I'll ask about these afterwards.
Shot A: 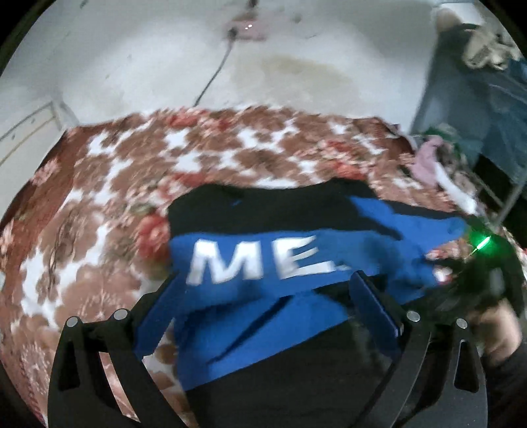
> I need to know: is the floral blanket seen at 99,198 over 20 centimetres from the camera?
Yes.
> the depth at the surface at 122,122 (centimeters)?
63.1 centimetres.
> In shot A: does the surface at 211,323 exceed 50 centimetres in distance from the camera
No.
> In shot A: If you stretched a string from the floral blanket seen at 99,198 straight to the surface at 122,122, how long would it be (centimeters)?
48.2 centimetres
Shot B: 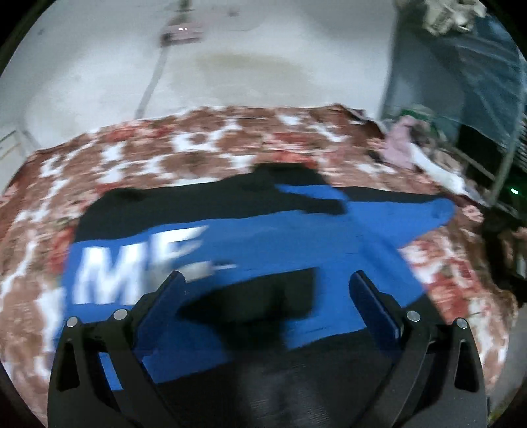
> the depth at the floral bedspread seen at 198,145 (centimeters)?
Roughly 62.0 centimetres.
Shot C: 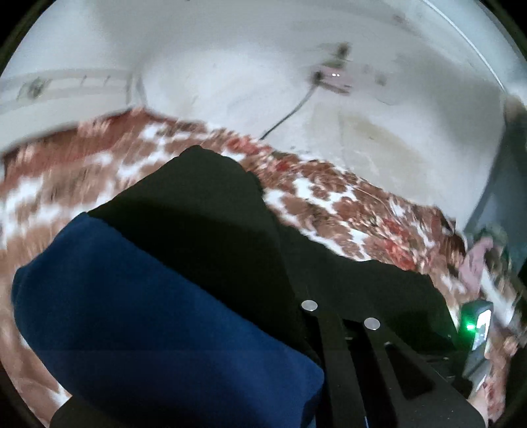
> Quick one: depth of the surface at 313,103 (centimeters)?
Looks like 73.9 centimetres.
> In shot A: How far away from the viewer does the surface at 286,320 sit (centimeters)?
Roughly 26.4 centimetres from the viewpoint.
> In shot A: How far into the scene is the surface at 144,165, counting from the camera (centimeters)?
Its depth is about 50.6 centimetres.
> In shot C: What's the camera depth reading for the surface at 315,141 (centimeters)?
The camera is 81.5 centimetres from the surface at 315,141.
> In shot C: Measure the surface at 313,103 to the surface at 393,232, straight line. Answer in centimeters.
My estimate is 61.1 centimetres.
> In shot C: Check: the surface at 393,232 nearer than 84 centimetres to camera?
Yes.
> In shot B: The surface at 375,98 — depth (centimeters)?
Close to 98.1 centimetres.
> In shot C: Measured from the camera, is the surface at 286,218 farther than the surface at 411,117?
No.
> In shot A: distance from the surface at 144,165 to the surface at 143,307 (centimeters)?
Roughly 57.0 centimetres in a straight line.
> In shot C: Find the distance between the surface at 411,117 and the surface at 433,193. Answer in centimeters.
roughly 42.5 centimetres
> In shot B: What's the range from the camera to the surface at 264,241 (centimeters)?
Somewhere near 26.1 centimetres.
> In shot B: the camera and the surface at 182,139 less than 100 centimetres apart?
Yes.
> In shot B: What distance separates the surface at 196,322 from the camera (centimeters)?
That's 18.2 centimetres.
